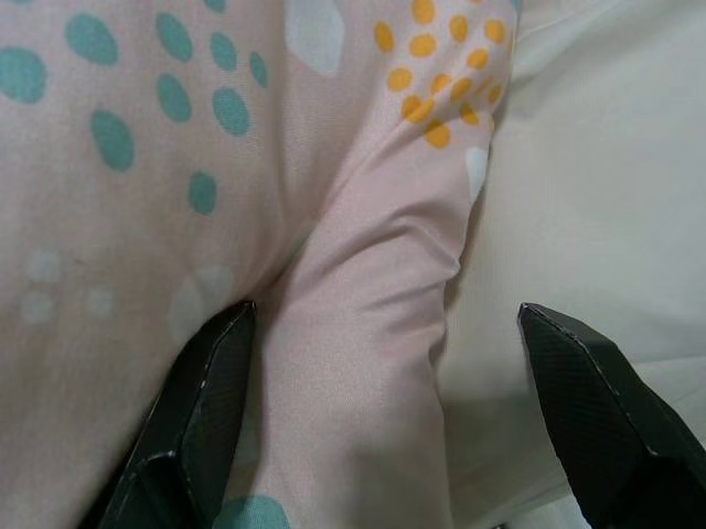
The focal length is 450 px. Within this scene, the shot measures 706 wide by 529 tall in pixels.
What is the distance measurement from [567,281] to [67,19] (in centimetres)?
12.2

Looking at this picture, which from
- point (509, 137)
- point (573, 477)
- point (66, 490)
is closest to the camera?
point (66, 490)

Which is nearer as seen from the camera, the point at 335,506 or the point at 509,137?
the point at 335,506

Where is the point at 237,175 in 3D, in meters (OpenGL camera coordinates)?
(-0.021, 0.015, -0.081)

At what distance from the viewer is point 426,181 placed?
4.38 inches

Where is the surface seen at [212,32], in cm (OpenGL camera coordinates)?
(-2.5, 4.0, -7.9)

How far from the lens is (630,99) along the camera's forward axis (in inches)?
5.37

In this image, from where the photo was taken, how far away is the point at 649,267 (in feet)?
0.381

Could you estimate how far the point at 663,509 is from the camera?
0.067 meters

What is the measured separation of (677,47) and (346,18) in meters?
0.108

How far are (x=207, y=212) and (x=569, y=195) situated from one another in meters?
0.106

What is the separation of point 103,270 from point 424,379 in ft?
0.226

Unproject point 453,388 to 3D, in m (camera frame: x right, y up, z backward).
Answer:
(0.027, -0.035, -0.121)

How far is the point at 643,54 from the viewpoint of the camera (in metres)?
0.141

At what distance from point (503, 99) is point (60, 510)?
0.158 meters

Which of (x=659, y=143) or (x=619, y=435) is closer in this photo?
(x=619, y=435)

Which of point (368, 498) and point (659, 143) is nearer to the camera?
point (368, 498)

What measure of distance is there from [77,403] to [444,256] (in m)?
0.079

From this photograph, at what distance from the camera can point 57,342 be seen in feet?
0.201

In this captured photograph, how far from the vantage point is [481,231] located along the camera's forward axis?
0.137 metres

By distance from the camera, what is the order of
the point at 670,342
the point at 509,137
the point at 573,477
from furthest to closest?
the point at 509,137
the point at 670,342
the point at 573,477

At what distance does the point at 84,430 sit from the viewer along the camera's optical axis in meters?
0.065

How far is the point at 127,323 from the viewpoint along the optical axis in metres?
0.069
